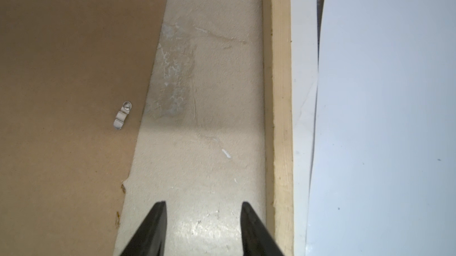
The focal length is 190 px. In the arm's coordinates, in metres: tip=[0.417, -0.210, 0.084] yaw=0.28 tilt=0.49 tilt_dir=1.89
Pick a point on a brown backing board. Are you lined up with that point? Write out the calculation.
Brown backing board: pixel (45, 89)
Where the gripper would land: (202, 171)
Offset right in the picture ≈ -0.136 m
Offset up in the picture ≈ 0.067 m
Picture right, in the arm's axes = (cos(yaw), sin(yaw)) = (cos(0.28), sin(0.28)) = (0.961, 0.276)
Picture up, in the arm's axes = (-sin(yaw), cos(yaw)) = (-0.276, 0.961)
Move = offset right × picture right + offset up × picture up = -0.136 × (0.961, 0.276) + 0.067 × (-0.276, 0.961) = (-0.149, 0.027) m
New position = tip + move = (0.417, -0.210) + (-0.149, 0.027) = (0.268, -0.183) m
Distance to move = √((-0.149)² + 0.027²) = 0.151 m
Lined up (within 0.02 m)? 0.151 ≥ 0.02, so no
